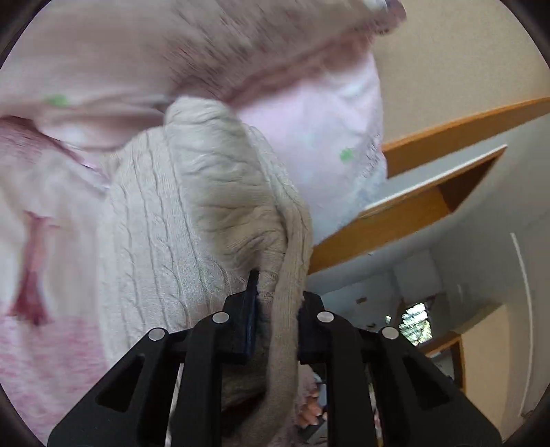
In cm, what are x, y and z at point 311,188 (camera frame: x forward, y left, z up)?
(28.5, -5.1, 5.0)

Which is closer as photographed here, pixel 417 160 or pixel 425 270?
pixel 417 160

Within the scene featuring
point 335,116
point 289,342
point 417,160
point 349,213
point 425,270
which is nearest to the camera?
point 289,342

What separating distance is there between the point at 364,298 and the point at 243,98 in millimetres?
3983

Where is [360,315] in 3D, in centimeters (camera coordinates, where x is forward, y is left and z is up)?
(347.9, -160.0, -169.3)

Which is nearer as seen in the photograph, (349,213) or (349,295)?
(349,213)

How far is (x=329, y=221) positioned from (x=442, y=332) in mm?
4508

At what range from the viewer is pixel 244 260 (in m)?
0.111

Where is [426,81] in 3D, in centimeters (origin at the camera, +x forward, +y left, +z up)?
(29.6, -33.8, 31.8)

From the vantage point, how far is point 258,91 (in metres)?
0.197

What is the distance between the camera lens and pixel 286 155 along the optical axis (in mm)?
234

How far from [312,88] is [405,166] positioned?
496 mm

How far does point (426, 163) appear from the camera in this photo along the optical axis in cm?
56.6

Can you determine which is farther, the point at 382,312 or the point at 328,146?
the point at 382,312

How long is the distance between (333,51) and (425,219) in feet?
6.009

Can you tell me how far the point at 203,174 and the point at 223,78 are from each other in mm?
109

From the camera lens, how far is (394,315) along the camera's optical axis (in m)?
3.258

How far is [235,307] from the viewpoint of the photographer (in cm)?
8.7

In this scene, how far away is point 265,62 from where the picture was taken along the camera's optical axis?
152 mm

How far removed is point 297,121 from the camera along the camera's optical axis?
0.217 m

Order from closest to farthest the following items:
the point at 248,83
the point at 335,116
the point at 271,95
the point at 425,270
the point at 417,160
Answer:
the point at 248,83
the point at 271,95
the point at 335,116
the point at 417,160
the point at 425,270

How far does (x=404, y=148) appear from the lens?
1.550 ft

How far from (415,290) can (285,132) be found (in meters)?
4.123
